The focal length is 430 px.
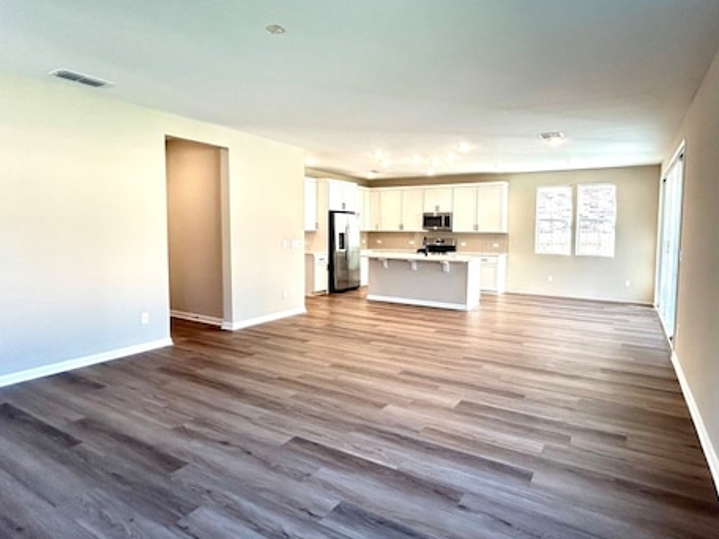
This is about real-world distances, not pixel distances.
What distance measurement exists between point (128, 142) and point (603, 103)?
4674 millimetres

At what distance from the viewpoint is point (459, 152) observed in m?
6.50

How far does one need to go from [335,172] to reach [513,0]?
7.33m

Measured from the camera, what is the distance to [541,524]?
1.94 meters

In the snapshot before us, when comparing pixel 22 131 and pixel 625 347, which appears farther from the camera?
pixel 625 347

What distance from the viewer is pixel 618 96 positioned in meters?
3.58

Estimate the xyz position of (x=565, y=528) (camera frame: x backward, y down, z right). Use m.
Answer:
(-1.89, 1.17, 0.94)

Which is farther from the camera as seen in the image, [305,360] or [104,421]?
[305,360]

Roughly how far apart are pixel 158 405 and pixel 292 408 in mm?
1021

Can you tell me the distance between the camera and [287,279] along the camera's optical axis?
21.9 ft

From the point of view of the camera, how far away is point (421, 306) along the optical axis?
7.38 meters

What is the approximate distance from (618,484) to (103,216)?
15.6 feet

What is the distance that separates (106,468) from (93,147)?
304 centimetres

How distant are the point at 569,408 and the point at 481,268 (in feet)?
19.4

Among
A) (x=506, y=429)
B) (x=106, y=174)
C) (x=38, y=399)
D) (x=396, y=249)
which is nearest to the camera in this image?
(x=506, y=429)

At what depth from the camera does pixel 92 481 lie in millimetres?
2473

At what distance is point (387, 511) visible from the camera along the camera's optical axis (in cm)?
209

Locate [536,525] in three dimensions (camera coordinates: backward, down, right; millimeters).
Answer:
(-1931, 1172, 823)

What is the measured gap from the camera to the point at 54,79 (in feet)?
12.6

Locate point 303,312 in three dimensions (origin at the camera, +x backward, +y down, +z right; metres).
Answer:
(-6.86, 0.67, -0.83)

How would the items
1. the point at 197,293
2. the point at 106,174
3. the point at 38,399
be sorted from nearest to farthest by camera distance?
the point at 38,399 → the point at 106,174 → the point at 197,293

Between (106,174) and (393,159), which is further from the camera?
(393,159)

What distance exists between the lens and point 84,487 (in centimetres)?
242
